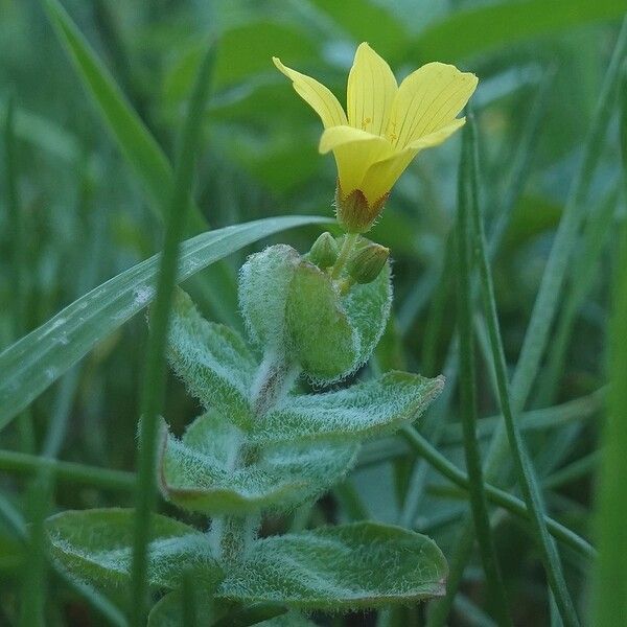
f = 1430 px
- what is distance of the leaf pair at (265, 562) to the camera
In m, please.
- approx. 0.106 meters
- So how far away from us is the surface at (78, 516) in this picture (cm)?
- approx. 10.9 centimeters
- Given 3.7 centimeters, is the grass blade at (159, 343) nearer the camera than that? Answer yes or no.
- no
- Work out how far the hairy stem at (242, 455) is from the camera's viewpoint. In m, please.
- approx. 0.108 meters
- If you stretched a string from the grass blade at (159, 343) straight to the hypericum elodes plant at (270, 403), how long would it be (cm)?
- approx. 2.5 centimeters
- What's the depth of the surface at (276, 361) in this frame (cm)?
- approx. 10.9 centimeters
